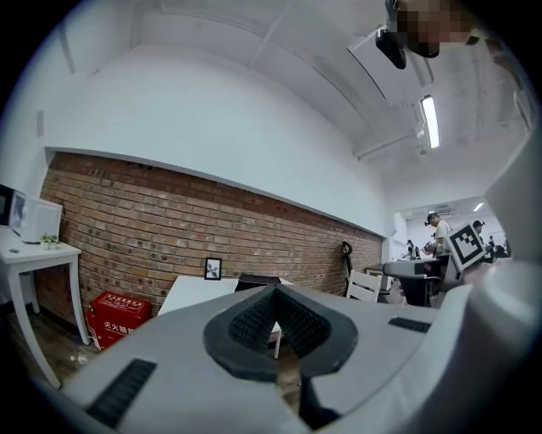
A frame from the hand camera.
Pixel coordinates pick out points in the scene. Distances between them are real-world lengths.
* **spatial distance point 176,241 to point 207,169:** 51.2 cm
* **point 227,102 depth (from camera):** 86.5 cm
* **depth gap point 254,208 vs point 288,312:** 95.4 cm
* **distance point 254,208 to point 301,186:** 47.9 cm
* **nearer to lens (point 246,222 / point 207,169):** Point 207,169
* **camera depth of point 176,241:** 72.1 cm
